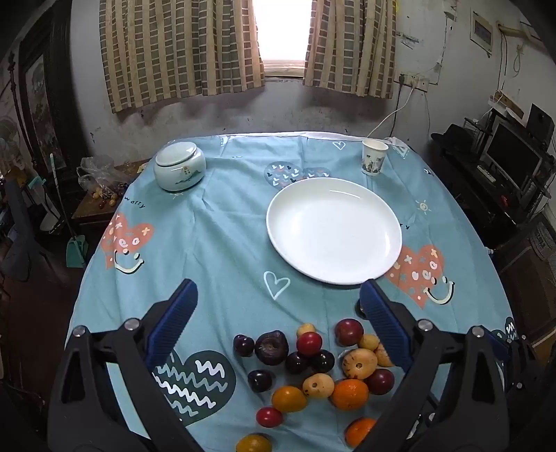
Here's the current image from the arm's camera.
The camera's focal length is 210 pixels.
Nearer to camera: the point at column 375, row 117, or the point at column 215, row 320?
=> point at column 215, row 320
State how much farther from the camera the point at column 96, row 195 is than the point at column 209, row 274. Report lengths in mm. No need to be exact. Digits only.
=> 544
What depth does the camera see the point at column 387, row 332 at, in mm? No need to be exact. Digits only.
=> 77
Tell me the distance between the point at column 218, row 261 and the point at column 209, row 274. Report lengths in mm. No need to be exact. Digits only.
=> 29
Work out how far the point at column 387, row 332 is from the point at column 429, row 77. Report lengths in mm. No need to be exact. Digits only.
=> 1422
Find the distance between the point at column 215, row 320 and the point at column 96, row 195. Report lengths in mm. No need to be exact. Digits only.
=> 1141
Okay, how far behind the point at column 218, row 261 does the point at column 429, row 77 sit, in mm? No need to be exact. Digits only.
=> 451
